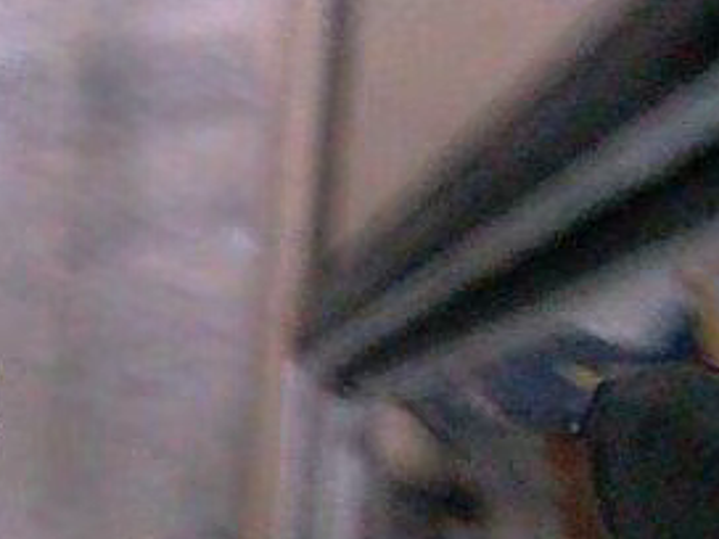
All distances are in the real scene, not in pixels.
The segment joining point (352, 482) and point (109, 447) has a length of sixteen centimetres.
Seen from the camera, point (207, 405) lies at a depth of sixty-six centimetres.
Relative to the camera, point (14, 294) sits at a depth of sixty-five centimetres.
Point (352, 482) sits fifty-nine centimetres from the camera.
